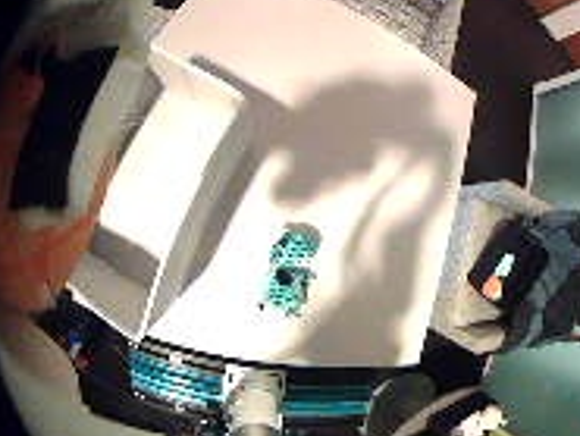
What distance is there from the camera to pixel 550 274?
680 mm

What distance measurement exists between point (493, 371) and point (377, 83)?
253.4cm

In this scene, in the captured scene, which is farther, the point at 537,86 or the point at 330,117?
the point at 537,86

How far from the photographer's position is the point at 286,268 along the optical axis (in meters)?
0.39

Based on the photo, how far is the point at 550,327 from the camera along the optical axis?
60.8cm

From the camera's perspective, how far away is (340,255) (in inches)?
18.40

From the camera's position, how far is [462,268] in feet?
2.76

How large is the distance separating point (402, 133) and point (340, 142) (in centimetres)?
15.8

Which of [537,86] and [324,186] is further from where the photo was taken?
[537,86]

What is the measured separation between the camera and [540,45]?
1558mm

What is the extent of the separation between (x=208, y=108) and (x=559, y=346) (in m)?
2.42

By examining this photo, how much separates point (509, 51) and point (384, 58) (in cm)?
275.1

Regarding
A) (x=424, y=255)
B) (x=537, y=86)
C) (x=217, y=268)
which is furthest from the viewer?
(x=537, y=86)

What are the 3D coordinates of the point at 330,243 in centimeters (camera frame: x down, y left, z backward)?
(4.9, -7.8, -46.6)

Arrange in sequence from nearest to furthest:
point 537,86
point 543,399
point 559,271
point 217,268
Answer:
point 217,268 < point 559,271 < point 543,399 < point 537,86

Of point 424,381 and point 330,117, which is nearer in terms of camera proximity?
point 330,117

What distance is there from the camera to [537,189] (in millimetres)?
1323

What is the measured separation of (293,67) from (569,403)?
8.397 ft

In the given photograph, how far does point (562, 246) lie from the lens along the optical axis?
621 millimetres

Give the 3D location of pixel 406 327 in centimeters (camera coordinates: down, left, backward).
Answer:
(26.8, -25.4, -47.9)

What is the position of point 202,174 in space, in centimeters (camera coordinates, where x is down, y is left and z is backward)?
(-5.0, 10.6, -28.9)

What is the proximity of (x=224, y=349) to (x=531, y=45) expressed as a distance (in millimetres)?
4265

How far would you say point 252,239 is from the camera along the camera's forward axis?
45.3 cm
